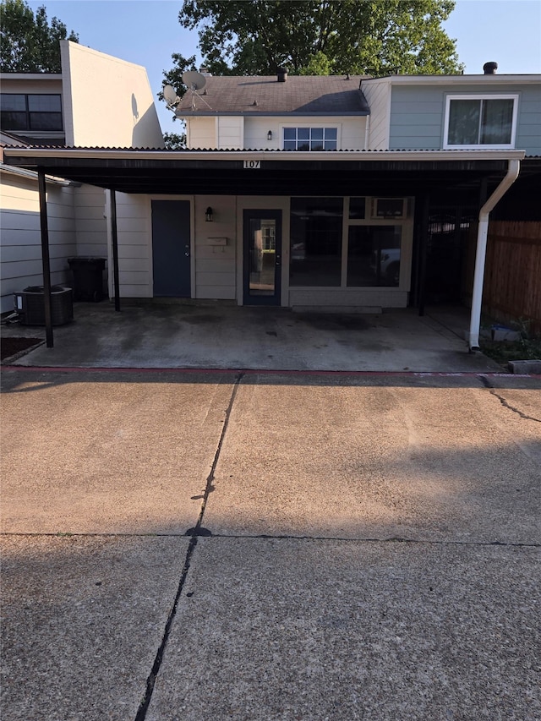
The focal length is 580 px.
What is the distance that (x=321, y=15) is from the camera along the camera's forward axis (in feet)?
87.9

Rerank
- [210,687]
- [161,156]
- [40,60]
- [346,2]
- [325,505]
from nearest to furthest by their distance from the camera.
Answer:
[210,687] < [325,505] < [161,156] < [346,2] < [40,60]

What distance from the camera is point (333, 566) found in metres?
3.44

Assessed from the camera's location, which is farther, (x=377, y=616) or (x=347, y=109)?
(x=347, y=109)

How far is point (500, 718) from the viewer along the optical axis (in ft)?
7.75

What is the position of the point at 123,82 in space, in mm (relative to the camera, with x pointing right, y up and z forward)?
(-3950, 7491, 15609)

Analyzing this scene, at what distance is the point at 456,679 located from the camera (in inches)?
101

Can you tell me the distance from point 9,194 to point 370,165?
7.41 m

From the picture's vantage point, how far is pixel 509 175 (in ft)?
26.5

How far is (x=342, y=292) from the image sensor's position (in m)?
13.5

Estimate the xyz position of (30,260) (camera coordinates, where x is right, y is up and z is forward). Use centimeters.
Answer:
(-516, 214, 1244)

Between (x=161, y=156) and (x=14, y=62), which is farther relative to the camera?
(x=14, y=62)

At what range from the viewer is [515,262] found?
11.0 metres

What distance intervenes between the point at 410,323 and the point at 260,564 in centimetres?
898

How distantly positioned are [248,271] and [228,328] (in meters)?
2.91

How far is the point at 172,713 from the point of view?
2377 millimetres

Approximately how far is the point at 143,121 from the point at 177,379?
40.1 ft

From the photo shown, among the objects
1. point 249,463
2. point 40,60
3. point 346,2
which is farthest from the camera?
point 40,60

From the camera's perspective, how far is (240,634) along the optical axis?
112 inches

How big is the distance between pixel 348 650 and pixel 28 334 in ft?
29.5

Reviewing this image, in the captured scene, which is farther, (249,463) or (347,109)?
(347,109)

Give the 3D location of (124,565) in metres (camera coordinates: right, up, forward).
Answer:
(-0.87, -1.22, 3.45)

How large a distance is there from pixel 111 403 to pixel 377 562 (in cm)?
422
